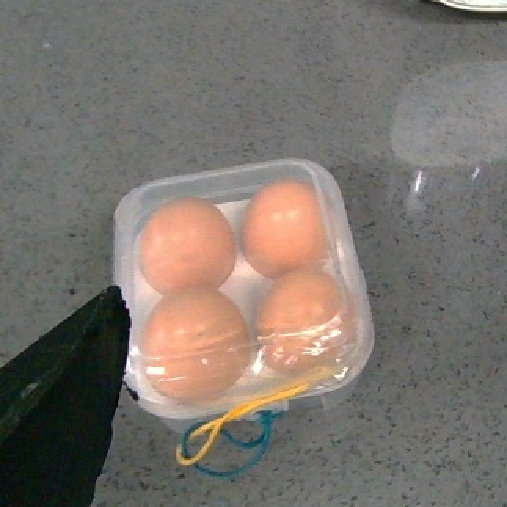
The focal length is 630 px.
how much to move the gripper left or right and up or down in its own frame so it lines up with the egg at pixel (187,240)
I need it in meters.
0.066 m left, 0.083 m down
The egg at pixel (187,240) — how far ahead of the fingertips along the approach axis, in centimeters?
13.5 cm
